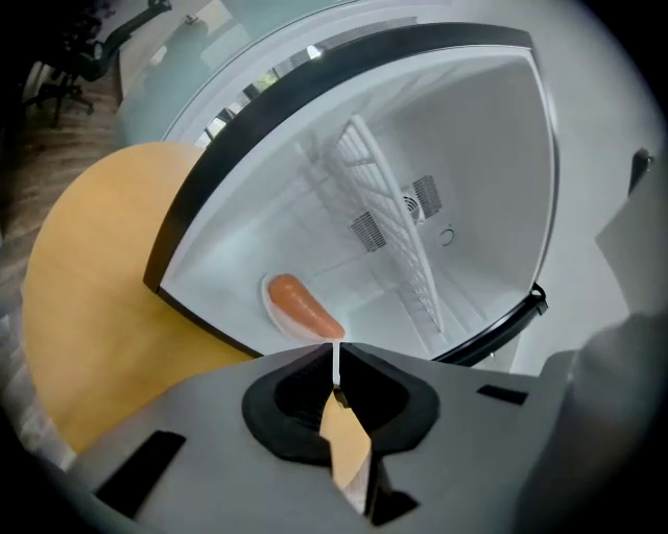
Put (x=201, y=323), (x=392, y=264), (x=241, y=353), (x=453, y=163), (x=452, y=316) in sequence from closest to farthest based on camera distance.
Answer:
(x=201, y=323)
(x=241, y=353)
(x=453, y=163)
(x=452, y=316)
(x=392, y=264)

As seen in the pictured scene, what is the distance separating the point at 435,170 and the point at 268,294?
0.376 m

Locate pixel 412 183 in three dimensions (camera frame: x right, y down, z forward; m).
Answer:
(0.150, -0.163, 0.268)

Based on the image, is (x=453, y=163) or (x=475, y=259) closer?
(x=453, y=163)

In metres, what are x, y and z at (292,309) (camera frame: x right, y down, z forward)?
(-0.063, 0.064, 0.224)

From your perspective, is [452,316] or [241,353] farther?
[452,316]

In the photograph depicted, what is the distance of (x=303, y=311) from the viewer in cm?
23.1

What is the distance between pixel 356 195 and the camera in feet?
0.917

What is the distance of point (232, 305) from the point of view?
16.6 cm

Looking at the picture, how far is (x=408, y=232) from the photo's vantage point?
14.4 cm

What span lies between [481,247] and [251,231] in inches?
19.00

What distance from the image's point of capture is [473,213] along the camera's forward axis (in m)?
0.252

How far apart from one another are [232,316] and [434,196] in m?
0.409

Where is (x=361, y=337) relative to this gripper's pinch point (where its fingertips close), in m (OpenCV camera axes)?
(0.057, 0.123, 0.258)

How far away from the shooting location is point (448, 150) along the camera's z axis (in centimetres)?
21.1

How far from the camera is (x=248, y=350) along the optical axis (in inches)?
6.79

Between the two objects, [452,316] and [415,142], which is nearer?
[415,142]

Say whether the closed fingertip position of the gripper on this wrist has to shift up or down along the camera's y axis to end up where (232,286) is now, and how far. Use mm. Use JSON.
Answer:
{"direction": "up", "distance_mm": 28}

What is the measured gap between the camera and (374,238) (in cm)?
33.4

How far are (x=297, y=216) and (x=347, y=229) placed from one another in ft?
0.333

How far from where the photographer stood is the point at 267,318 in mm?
204

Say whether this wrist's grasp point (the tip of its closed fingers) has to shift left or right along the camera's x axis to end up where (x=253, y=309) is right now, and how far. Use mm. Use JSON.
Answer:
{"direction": "left", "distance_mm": 116}

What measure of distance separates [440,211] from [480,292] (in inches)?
7.67

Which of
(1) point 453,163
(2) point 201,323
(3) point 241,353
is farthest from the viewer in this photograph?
(1) point 453,163

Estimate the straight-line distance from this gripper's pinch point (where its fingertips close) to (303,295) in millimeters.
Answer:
129

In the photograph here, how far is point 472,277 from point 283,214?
1.383ft

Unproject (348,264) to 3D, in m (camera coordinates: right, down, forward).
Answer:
(0.029, -0.005, 0.362)
